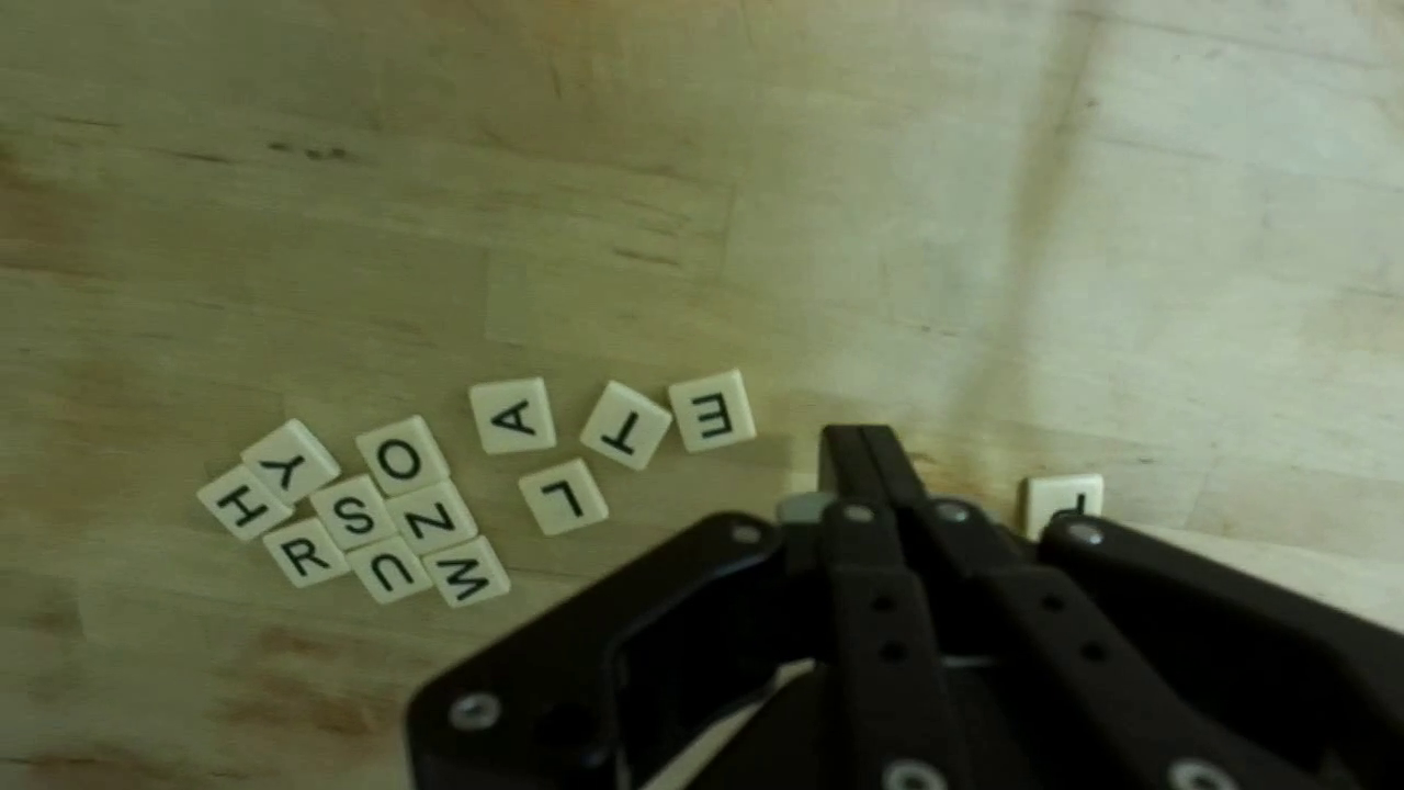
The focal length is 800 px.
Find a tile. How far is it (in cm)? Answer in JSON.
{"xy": [290, 459], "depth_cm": 20.9}
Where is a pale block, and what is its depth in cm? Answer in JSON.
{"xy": [626, 426], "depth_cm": 20.5}
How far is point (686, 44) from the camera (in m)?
0.172
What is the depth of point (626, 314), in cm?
19.6
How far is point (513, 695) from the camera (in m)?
0.088
